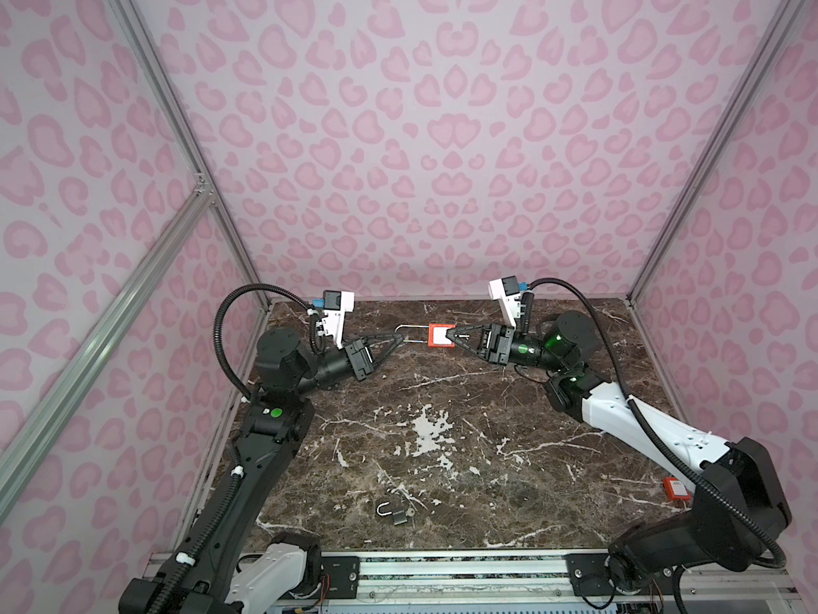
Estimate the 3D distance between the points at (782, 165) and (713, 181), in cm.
17.3
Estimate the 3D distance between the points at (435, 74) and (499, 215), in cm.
37.2
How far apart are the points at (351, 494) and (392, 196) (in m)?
0.727
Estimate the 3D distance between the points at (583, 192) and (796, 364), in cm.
57.8
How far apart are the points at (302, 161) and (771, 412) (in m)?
1.167
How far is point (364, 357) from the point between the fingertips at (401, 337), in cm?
7.6
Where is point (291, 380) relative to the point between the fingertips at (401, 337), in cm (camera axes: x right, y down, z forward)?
-14.8, 5.9, -10.8
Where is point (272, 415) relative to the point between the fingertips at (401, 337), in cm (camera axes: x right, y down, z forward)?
-16.9, 10.6, -12.0
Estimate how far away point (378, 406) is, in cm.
99.2
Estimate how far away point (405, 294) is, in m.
1.263
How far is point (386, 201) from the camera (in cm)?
101.3
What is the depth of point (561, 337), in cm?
57.3
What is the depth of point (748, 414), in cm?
84.7
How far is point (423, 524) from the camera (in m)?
0.811
